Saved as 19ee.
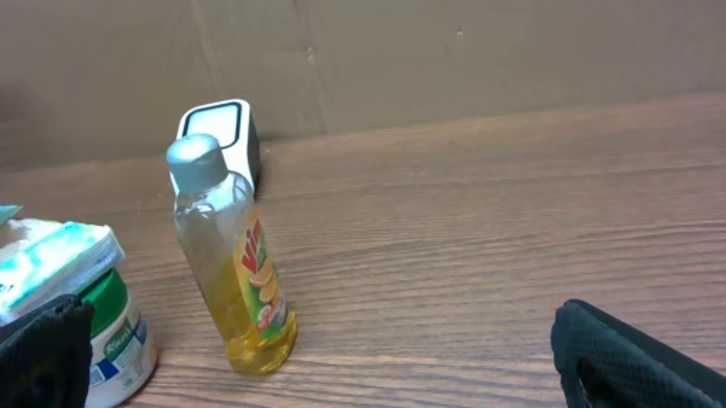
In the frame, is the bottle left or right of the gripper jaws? Left.
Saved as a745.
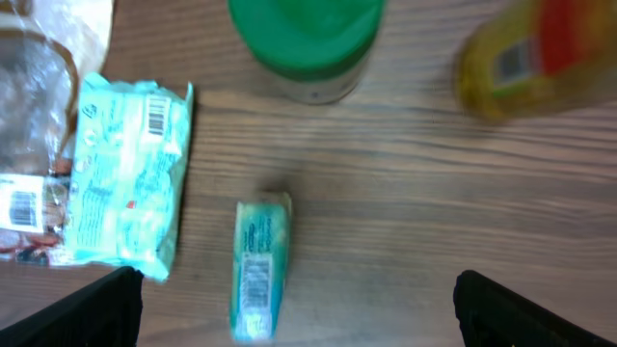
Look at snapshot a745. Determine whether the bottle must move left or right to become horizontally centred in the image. Left.
